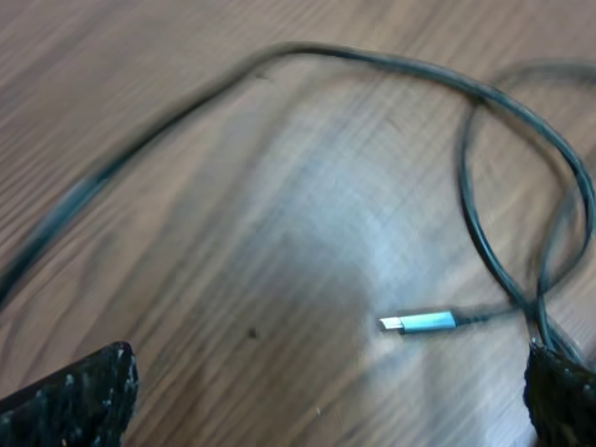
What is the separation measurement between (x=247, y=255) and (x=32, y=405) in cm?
12.0

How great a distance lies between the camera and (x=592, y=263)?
0.17 metres

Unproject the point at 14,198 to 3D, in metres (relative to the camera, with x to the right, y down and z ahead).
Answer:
(-0.131, -0.012, 0.200)

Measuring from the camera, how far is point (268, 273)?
0.18m

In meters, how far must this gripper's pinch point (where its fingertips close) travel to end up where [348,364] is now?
0.08

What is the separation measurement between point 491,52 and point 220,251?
16.3cm

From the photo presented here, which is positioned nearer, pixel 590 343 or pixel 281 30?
pixel 590 343

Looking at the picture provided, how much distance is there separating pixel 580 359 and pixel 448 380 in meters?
0.06

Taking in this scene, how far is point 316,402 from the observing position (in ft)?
0.56

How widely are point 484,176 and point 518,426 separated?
11.1cm

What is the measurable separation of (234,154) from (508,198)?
0.427 feet

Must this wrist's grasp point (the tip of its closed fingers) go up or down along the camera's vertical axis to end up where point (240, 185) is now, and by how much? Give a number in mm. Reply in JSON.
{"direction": "up", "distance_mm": 51}

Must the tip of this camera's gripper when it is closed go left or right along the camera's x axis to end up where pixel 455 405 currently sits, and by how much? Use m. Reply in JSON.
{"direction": "right", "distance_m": 0.059}

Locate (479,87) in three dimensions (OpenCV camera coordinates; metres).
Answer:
(0.089, -0.067, 0.189)

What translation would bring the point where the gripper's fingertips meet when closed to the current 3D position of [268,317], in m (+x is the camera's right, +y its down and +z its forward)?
(-0.021, 0.007, 0.085)

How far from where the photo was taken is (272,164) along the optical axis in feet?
0.63

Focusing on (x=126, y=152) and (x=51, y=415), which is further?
(x=126, y=152)

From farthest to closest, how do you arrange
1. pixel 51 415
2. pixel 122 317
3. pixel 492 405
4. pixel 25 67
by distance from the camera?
1. pixel 25 67
2. pixel 122 317
3. pixel 492 405
4. pixel 51 415

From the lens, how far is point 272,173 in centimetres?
19.1

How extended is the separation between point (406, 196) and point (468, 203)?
0.03 metres

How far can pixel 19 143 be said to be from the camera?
0.670 feet

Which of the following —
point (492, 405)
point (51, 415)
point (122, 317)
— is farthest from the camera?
point (122, 317)

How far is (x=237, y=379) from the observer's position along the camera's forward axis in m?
0.18

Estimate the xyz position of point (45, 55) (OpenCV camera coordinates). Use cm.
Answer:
(-12.5, -8.4, 21.1)

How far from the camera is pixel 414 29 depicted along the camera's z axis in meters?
0.20

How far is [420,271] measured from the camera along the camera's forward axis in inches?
6.98

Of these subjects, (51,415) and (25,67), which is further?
(25,67)
